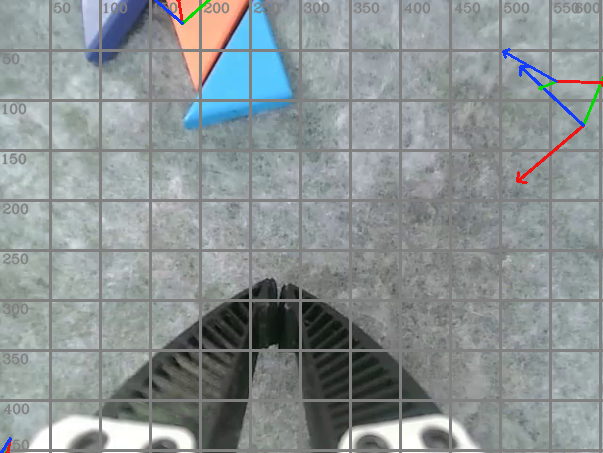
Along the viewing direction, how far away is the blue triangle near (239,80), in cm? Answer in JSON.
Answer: {"answer_cm": 12.8}
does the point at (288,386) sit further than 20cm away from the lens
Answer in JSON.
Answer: {"answer": false}
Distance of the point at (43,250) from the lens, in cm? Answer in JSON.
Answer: {"answer_cm": 12.7}
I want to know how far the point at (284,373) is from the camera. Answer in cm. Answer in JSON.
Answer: {"answer_cm": 13.3}
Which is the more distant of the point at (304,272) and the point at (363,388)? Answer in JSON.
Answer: {"answer": "point at (304,272)"}
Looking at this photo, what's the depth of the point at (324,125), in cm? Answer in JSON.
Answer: {"answer_cm": 14.0}
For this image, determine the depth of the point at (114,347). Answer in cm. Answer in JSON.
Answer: {"answer_cm": 12.8}
